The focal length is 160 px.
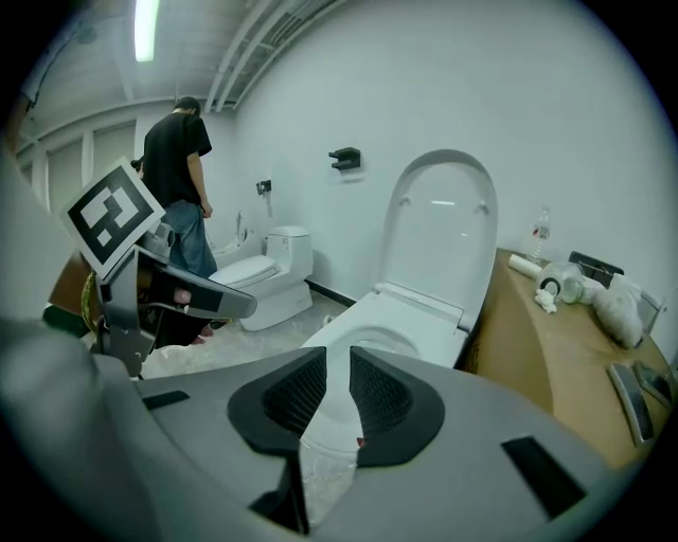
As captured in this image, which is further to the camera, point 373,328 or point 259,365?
point 373,328

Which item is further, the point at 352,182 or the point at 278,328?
the point at 278,328

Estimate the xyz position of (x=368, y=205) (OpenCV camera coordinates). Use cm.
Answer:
(17.4, -37.6, 88.8)

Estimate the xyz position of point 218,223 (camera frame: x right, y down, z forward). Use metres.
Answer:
(-1.829, -0.712, 2.073)

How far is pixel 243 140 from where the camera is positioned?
1703 mm

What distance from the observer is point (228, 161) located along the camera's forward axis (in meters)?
1.893

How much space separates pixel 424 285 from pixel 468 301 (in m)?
0.156

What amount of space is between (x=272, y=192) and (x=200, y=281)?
5.733 ft

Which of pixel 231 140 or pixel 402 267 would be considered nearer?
pixel 402 267

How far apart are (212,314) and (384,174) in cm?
91.7

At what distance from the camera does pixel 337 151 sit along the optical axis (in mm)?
797

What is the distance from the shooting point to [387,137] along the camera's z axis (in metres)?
0.667

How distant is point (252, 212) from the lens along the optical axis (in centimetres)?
202.6

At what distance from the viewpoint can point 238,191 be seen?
2139mm

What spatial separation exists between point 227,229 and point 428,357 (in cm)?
282.1

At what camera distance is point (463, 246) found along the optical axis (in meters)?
0.412

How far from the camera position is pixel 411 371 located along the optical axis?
7.1 centimetres
